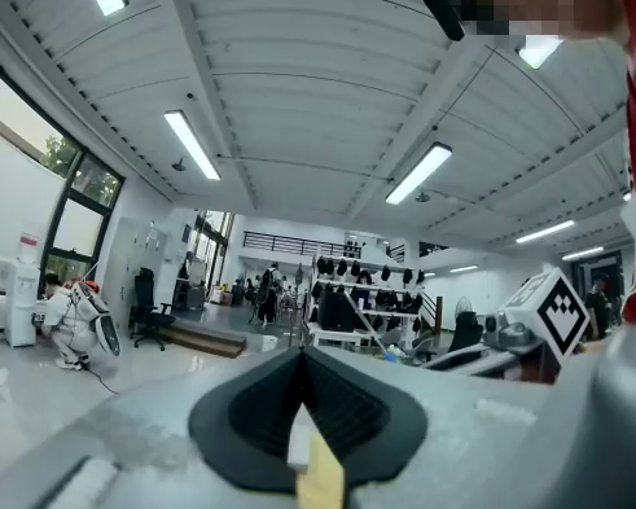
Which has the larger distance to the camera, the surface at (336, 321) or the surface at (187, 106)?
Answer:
surface at (336, 321)
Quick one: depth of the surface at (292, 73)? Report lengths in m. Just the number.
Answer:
1.21
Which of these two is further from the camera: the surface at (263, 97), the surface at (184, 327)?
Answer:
surface at (184, 327)
